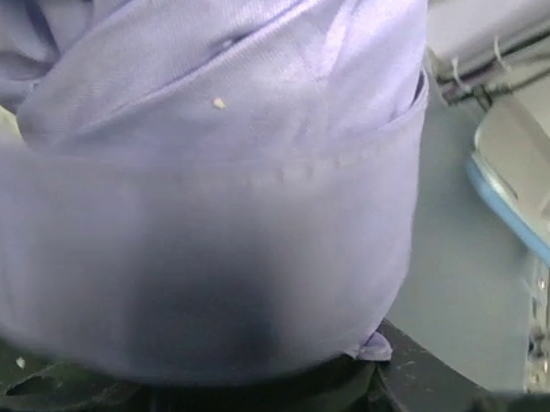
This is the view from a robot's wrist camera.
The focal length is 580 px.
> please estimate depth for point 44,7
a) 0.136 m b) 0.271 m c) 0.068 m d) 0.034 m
c) 0.068 m
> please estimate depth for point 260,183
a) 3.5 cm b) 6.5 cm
b) 6.5 cm
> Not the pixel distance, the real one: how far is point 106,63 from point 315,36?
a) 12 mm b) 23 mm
b) 23 mm
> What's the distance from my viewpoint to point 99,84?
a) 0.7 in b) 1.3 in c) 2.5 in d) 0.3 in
c) 2.5 in
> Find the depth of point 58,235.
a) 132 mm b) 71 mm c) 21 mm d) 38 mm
b) 71 mm
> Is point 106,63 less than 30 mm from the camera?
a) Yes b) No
b) No
